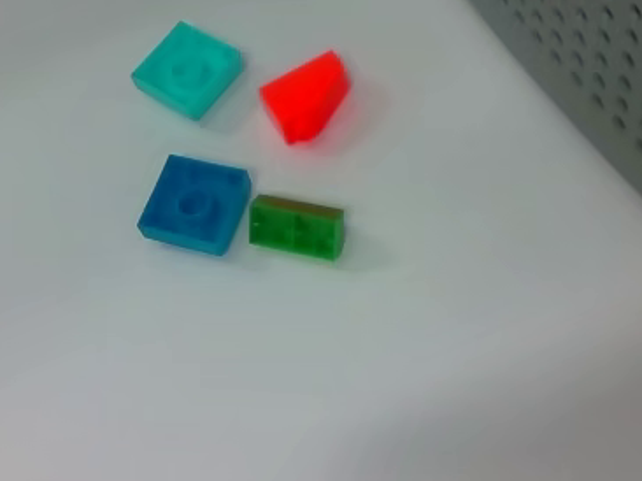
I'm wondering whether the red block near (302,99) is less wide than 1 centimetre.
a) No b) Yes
a
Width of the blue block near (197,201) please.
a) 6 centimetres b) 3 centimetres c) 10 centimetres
b
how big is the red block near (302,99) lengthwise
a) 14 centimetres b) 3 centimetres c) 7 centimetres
b
